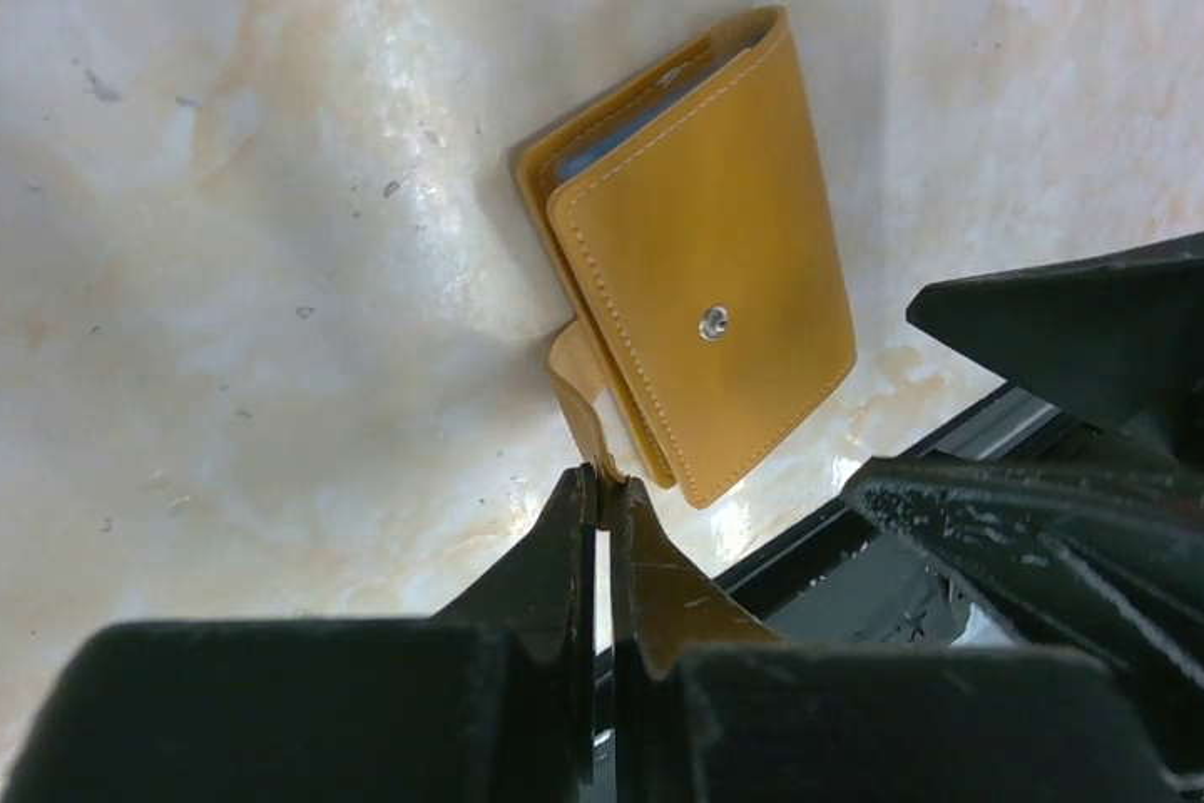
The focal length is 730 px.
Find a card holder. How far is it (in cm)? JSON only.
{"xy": [671, 183], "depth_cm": 15.5}
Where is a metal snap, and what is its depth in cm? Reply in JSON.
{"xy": [716, 318], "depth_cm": 17.7}
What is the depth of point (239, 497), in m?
0.143
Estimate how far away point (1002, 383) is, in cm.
31.5
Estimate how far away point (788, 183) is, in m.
0.175
